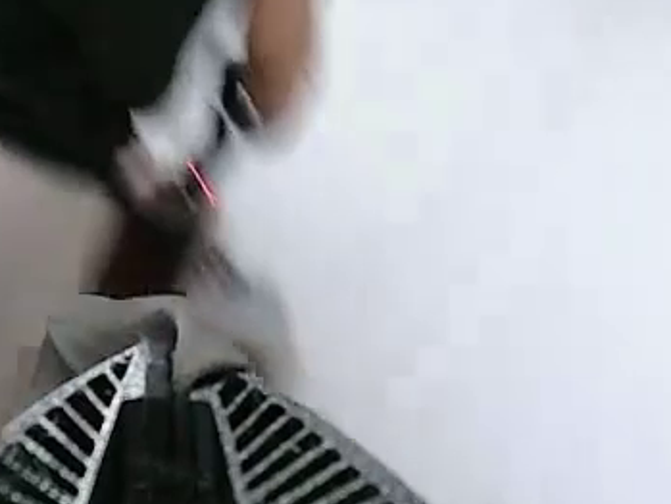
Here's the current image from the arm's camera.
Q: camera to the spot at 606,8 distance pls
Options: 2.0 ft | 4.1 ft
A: 4.1 ft
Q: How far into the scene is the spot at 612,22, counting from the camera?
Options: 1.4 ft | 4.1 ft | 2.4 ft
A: 4.1 ft
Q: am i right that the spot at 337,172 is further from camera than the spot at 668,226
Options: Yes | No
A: Yes
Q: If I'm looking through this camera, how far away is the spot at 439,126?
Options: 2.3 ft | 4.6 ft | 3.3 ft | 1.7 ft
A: 4.6 ft
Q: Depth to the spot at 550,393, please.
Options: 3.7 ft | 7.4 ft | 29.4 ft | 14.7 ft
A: 3.7 ft
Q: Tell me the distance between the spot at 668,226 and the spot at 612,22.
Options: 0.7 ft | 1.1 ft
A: 1.1 ft
